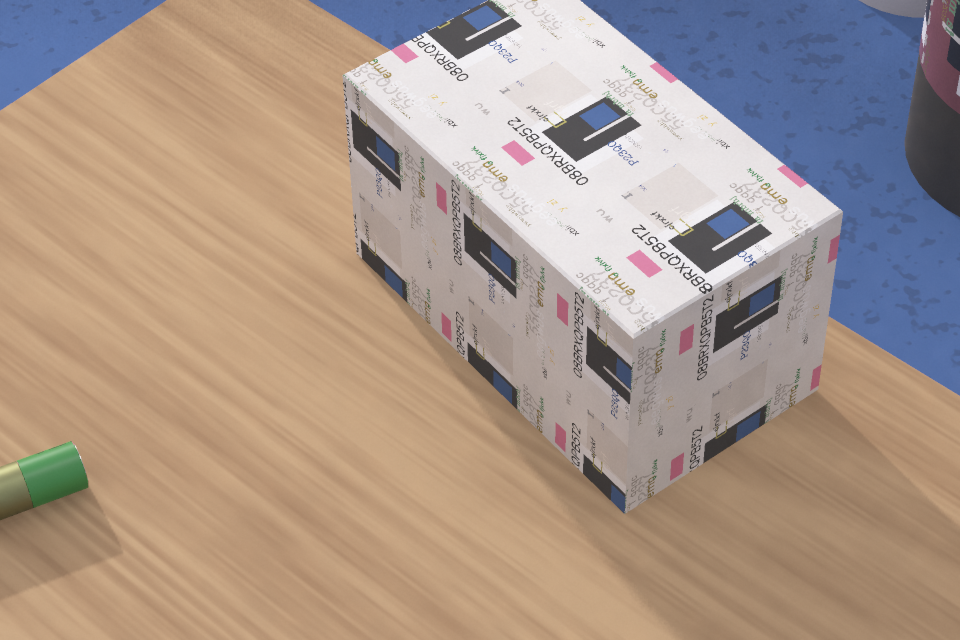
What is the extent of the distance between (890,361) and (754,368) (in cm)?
6.1

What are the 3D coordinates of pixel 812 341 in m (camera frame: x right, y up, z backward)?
(0.095, -0.006, -0.675)

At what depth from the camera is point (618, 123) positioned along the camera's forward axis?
66.4 cm

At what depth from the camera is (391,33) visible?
0.808 meters

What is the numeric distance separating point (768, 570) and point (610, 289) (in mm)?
95

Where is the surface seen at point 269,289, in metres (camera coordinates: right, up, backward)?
(-0.065, 0.009, -0.728)

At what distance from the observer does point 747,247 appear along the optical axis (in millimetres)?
631

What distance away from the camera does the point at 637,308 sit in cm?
61.7

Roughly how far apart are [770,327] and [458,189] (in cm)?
9.5

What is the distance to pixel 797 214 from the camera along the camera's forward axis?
639 millimetres

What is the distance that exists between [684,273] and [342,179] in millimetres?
170

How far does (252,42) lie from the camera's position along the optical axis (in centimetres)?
80.5

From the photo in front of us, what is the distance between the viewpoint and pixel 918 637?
63.8 cm

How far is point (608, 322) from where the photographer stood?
0.618m

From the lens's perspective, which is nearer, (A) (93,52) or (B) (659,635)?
(B) (659,635)

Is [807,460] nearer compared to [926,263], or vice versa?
[807,460]

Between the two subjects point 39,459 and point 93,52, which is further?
point 93,52
